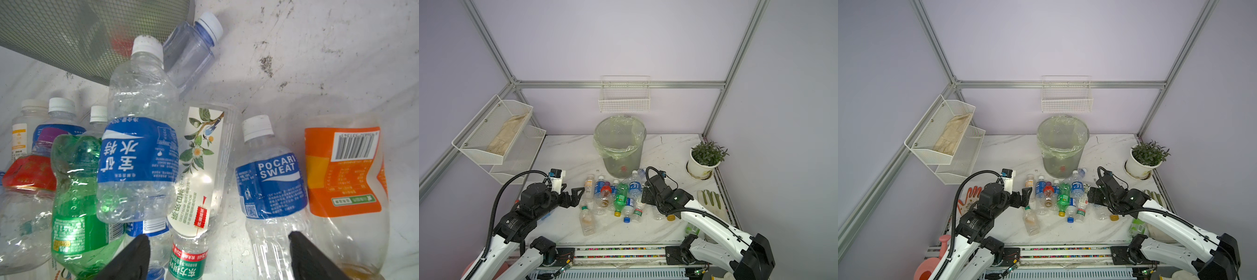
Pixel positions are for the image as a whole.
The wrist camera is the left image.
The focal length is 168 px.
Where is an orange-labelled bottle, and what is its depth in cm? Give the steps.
Position in the image: (343, 171)
Opposite edges: (310, 211), (388, 204)
Size in pixels = sqrt((388 - 310)**2 + (211 - 204)**2) = 78 px
Actual size ~ 6.6 cm
Depth = focal length * actual size / size in pixels = 168 * 6.6 / 78 = 14.2 cm
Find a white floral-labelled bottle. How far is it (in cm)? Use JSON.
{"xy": [201, 169], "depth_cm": 16.4}
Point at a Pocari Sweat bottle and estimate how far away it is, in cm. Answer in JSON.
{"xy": [270, 176], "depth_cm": 14.6}
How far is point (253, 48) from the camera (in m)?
0.221
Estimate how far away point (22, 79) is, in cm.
35.3
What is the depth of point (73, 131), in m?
0.245
